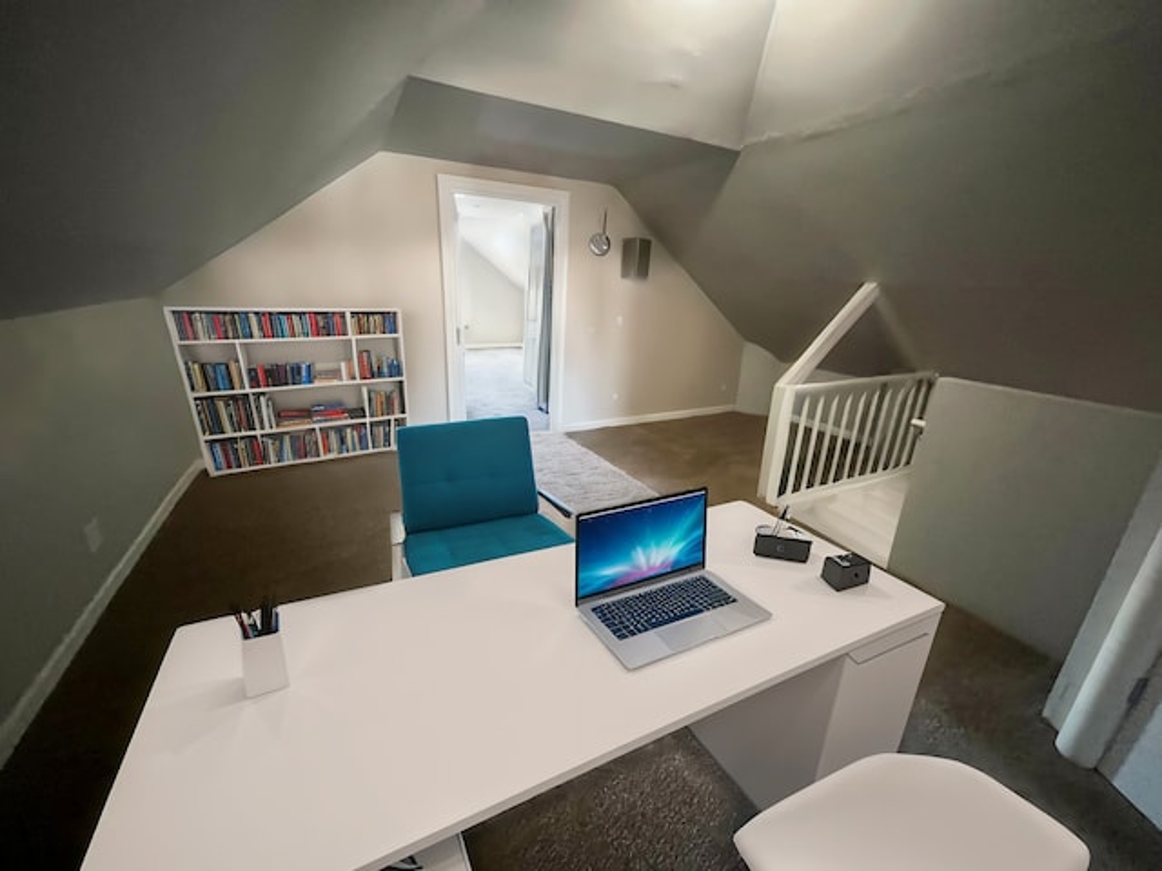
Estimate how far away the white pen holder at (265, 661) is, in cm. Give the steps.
Endpoints: (265, 635), (265, 695)
Real span ≈ 10.6 cm
Span in pixels = 695 - 635 = 60 px
Focal length ≈ 460 px
Depth = focal length * real span / span in pixels = 460 * 10.6 / 60 = 81.3 cm
